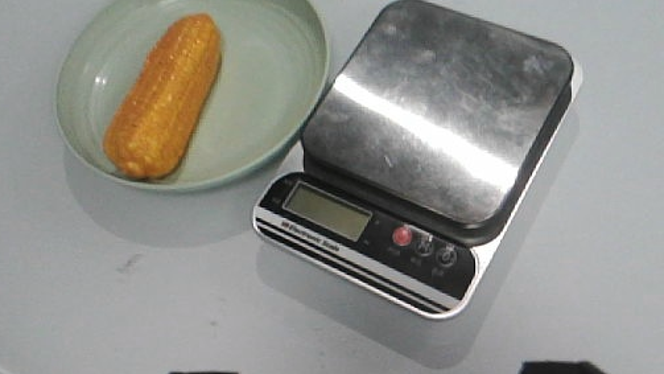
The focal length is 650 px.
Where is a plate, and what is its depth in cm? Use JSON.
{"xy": [269, 83], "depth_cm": 47.3}
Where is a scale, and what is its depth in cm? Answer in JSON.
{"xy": [423, 146], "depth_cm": 39.5}
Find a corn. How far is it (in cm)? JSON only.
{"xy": [152, 126], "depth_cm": 41.8}
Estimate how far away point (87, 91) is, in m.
0.481
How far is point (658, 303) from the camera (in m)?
0.376
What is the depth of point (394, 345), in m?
0.381
